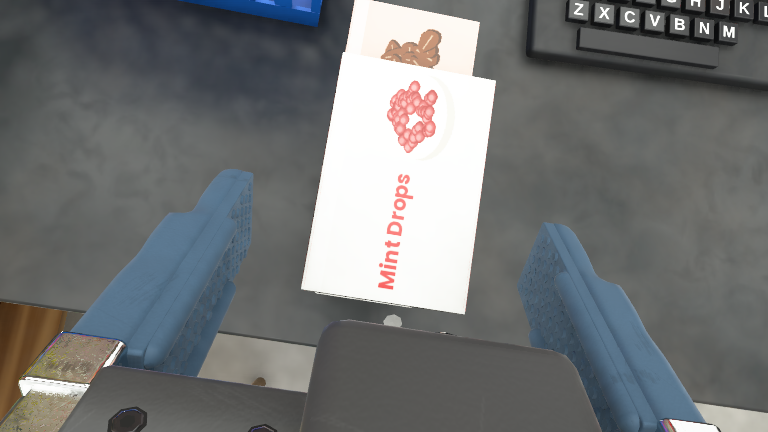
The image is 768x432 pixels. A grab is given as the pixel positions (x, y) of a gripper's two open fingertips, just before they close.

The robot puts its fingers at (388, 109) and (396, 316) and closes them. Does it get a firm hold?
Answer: No

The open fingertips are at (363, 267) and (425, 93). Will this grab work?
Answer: No

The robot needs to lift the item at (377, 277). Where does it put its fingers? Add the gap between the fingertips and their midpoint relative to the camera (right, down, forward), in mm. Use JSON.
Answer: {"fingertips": [[298, 177], [486, 209]], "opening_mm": 83, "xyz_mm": [4, -10, 201]}

